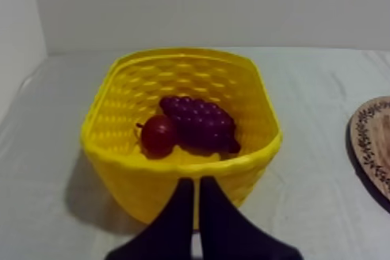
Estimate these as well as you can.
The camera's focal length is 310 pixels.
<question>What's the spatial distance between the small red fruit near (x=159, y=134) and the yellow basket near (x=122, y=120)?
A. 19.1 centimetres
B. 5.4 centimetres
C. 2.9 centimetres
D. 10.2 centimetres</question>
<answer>B. 5.4 centimetres</answer>
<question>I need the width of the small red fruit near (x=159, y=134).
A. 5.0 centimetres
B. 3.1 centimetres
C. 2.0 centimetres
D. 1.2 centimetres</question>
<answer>A. 5.0 centimetres</answer>
